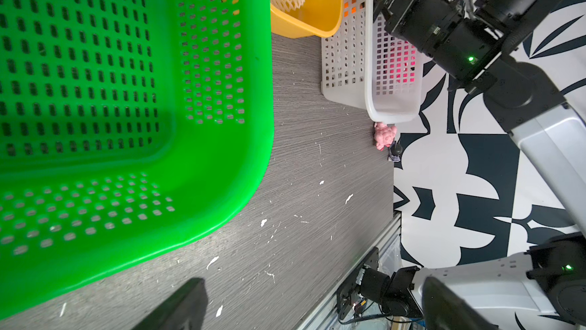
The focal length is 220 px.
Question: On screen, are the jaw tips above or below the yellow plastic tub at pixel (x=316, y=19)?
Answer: In the frame, the jaw tips are below the yellow plastic tub at pixel (x=316, y=19).

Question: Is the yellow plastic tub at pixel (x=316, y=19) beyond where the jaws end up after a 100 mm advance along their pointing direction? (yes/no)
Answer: yes

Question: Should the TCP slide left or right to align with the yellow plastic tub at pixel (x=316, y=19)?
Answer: The side of the gripper that the yellow plastic tub at pixel (x=316, y=19) is on is the right.

